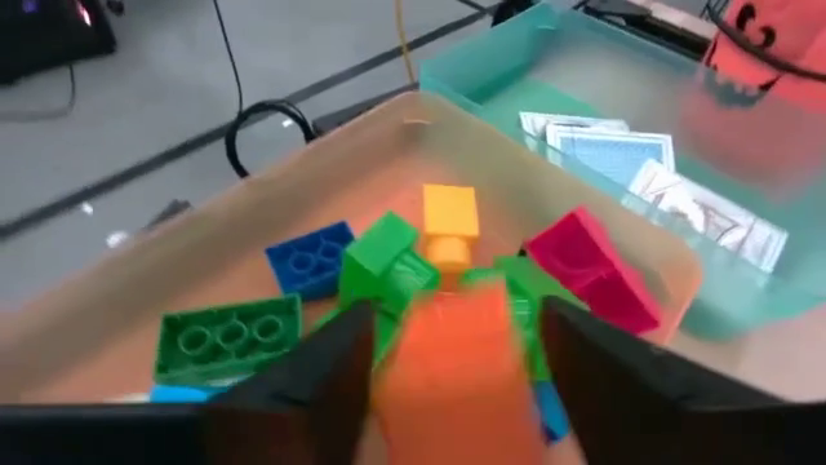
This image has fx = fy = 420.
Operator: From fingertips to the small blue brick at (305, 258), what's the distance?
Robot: roughly 0.127 m
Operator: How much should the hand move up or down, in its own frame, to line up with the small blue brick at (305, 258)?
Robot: down 0.030 m
